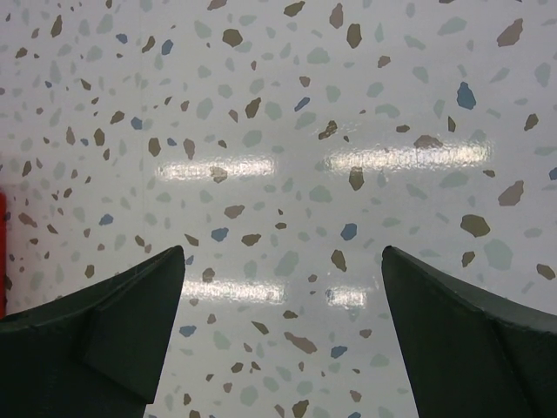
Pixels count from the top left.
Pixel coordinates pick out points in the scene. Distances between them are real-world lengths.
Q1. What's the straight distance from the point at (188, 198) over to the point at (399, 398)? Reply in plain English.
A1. The point at (188, 198) and the point at (399, 398) sit about 25.7 centimetres from each other.

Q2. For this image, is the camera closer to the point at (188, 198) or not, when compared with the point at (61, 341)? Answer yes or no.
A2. No.

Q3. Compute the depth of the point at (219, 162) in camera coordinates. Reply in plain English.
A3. Along the camera's viewing axis, the point at (219, 162) is 32.2 centimetres out.

